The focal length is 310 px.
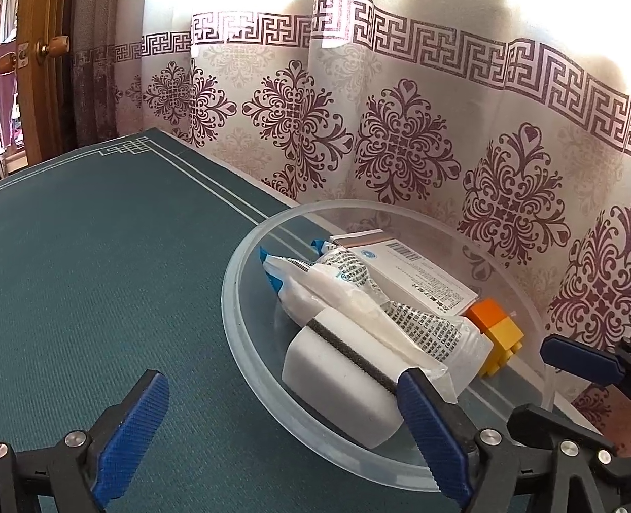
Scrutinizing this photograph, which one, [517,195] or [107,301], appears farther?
[517,195]

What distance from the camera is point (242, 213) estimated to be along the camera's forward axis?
0.282 metres

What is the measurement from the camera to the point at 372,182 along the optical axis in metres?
0.351

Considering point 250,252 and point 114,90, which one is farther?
point 114,90

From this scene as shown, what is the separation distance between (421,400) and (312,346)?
0.052 m

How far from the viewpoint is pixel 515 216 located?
0.226 m

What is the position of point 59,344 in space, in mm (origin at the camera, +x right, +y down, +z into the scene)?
(-154, 50, 137)

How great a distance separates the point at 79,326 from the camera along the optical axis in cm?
15.1

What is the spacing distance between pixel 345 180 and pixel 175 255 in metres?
0.172

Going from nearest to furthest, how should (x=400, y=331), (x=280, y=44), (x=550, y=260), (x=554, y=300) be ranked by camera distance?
1. (x=400, y=331)
2. (x=554, y=300)
3. (x=550, y=260)
4. (x=280, y=44)

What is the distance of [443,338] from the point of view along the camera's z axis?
0.146 metres

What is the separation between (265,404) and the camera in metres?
0.113

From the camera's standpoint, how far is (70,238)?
213mm

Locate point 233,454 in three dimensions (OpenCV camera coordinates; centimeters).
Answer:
(-3.6, 9.0, 11.9)

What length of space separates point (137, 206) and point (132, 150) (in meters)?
0.176

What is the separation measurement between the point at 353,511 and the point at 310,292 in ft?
0.366

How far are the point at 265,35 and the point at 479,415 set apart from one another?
46.1 cm

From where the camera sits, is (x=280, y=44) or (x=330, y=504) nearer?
(x=330, y=504)

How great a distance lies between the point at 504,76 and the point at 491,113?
0.127 feet

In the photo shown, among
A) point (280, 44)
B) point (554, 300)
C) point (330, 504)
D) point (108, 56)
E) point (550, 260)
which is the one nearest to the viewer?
point (330, 504)

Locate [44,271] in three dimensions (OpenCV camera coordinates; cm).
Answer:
(-21.0, 0.6, 17.7)

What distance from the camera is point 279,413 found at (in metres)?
0.110

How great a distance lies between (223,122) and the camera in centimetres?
39.2
